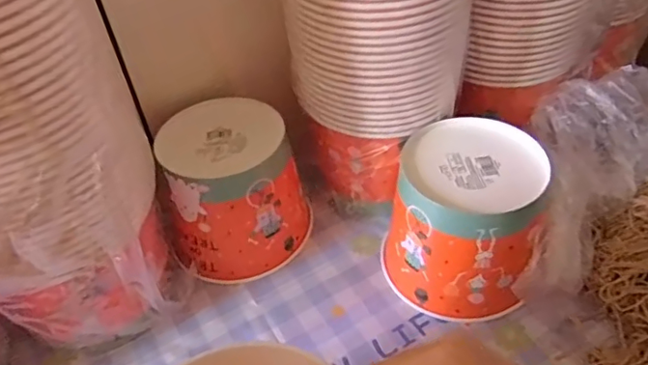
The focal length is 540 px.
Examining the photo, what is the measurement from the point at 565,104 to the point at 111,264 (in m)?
0.468

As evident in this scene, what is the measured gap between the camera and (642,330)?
48.5 centimetres

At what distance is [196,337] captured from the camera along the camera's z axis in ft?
1.744

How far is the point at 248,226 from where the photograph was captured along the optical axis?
54.5 cm

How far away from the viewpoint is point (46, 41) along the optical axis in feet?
1.113

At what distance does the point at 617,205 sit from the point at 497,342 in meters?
0.183

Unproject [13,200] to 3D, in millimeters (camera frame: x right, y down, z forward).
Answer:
(-205, 12, 359)

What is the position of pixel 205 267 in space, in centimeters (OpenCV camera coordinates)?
(-12.5, 9.0, 57.2)

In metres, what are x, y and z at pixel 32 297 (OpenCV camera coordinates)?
(-0.223, 0.088, 0.416)

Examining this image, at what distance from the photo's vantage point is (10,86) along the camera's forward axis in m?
0.325

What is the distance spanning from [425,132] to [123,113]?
0.907ft

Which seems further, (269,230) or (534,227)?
(269,230)

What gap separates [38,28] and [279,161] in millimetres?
258

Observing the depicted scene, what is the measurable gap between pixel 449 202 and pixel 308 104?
0.174m

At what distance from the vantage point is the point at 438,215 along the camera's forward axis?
46.1 cm

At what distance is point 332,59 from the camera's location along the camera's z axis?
0.482 meters

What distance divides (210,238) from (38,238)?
18.6cm

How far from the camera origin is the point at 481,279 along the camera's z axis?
0.494 metres

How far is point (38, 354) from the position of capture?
530mm

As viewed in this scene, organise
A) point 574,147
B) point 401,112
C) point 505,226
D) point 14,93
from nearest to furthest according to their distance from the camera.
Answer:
point 14,93 → point 505,226 → point 401,112 → point 574,147

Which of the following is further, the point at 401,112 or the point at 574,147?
the point at 574,147

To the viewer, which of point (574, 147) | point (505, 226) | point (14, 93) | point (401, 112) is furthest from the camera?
point (574, 147)

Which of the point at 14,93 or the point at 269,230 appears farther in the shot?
the point at 269,230
